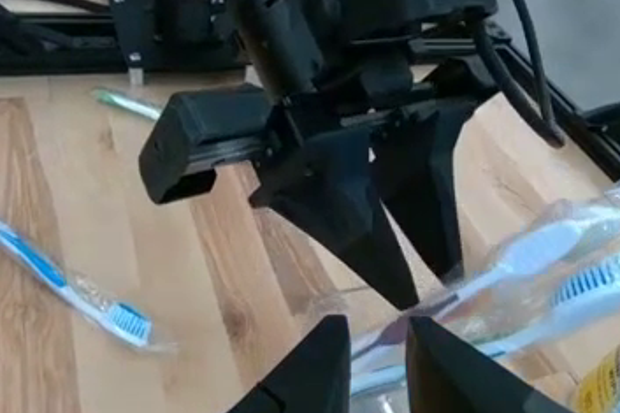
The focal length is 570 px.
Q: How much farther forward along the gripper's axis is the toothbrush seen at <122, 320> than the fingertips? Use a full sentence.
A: In the pointing direction, the distance still to close between the jaws and the toothbrush seen at <122, 320> is 199 millimetres.
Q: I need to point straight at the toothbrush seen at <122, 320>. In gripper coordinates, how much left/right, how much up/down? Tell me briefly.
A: You'd move 128 millimetres to the left and 104 millimetres down.
